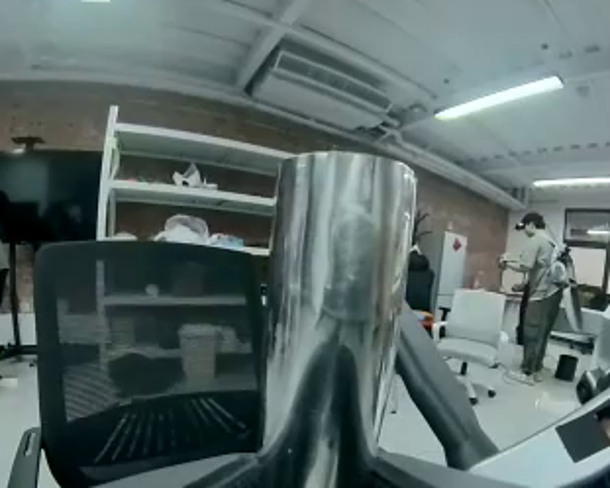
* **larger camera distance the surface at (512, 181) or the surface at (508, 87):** surface at (512, 181)
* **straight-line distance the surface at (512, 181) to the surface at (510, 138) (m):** 1.81
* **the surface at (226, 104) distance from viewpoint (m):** 3.15
